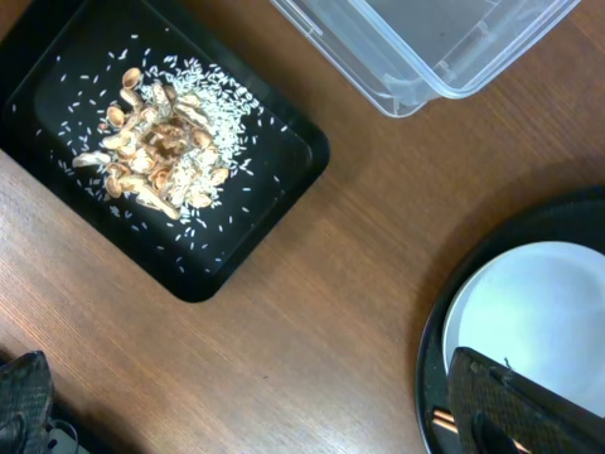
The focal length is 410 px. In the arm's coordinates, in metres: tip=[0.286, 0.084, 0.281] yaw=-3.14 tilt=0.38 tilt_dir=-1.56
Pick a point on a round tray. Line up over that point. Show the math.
Round tray: pixel (600, 218)
Spot straight below the gripper: (253, 241)
Offset right in the image ≈ 0.324 m
Offset up in the image ≈ 0.024 m
Image right, in the arm's axes = (cos(yaw), sin(yaw)) = (cos(-3.14), sin(-3.14)) = (-1.000, -0.002)
Image up, in the arm's axes = (-sin(yaw), cos(yaw)) = (0.002, -1.000)
Move = offset right × image right + offset up × image up = 0.324 × (-1.000, -0.002) + 0.024 × (0.002, -1.000) = (-0.324, -0.025) m
Goal = tip + move = (0.286, 0.084) + (-0.324, -0.025) = (-0.038, 0.059) m
Length of the move = √((-0.324)² + (-0.025)²) = 0.325 m
Lined up before moving (within 0.02 m)? 0.325 ≥ 0.02, so no
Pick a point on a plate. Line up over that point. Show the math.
Plate: pixel (547, 313)
Spot straight below the gripper: (253, 241)
Offset right in the image ≈ 0.281 m
Offset up in the image ≈ -0.065 m
Image right, in the arm's axes = (cos(yaw), sin(yaw)) = (cos(-3.14), sin(-3.14)) = (-1.000, -0.002)
Image up, in the arm's axes = (-sin(yaw), cos(yaw)) = (0.002, -1.000)
Move = offset right × image right + offset up × image up = 0.281 × (-1.000, -0.002) + (-0.065) × (0.002, -1.000) = (-0.281, 0.064) m
Goal = tip + move = (0.286, 0.084) + (-0.281, 0.064) = (0.005, 0.148) m
Length of the move = √((-0.281)² + 0.064²) = 0.288 m
Lined up before moving (within 0.02 m)? 0.288 ≥ 0.02, so no
